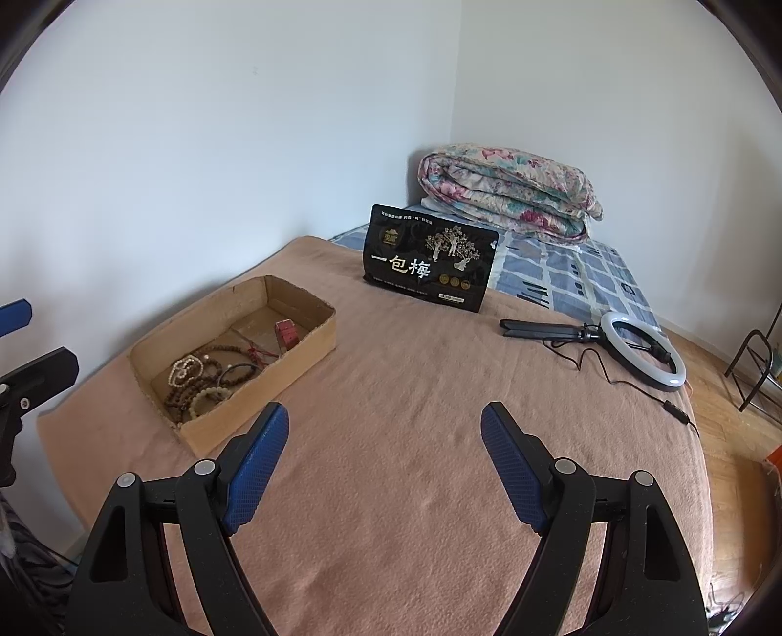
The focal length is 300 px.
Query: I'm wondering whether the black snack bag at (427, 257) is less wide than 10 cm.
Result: Nope
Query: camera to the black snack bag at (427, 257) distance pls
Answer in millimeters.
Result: Roughly 525 mm
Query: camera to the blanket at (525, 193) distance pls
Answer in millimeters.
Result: Roughly 964 mm
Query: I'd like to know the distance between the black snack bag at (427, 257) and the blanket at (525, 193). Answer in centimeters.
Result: Roughly 73 cm
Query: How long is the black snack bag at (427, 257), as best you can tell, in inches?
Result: Roughly 9 in
